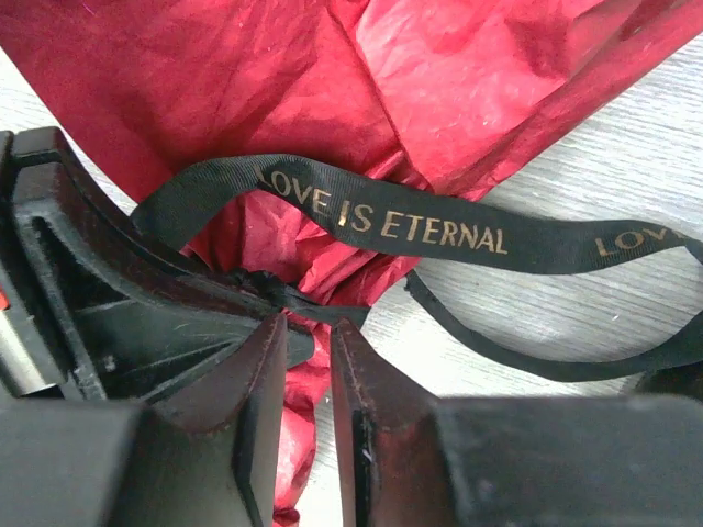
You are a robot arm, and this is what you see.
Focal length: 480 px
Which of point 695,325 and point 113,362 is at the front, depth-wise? Point 113,362 is the nearer one.
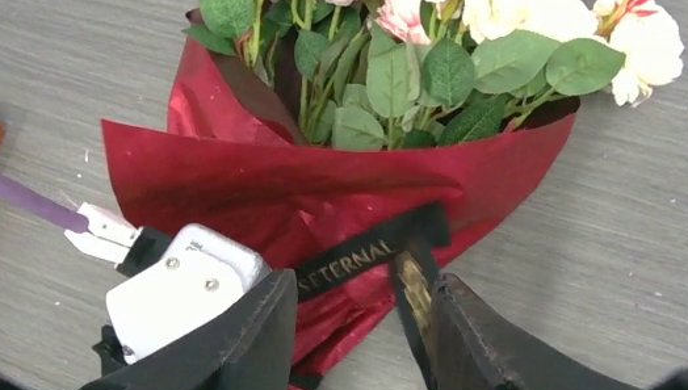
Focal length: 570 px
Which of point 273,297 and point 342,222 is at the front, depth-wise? Point 273,297 is the nearer one.
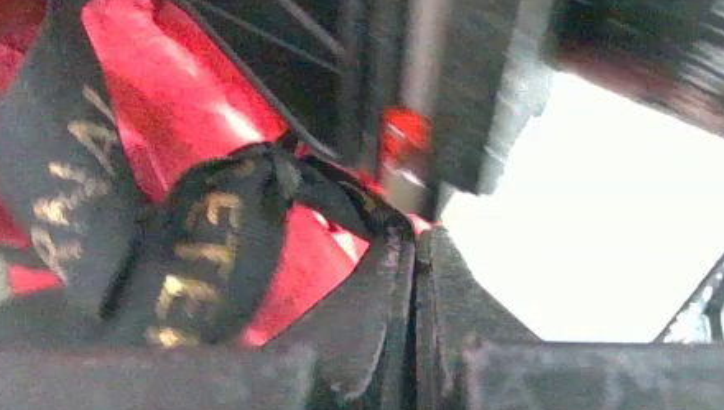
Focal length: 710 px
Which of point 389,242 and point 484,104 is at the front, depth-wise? Point 484,104 is the nearer one.
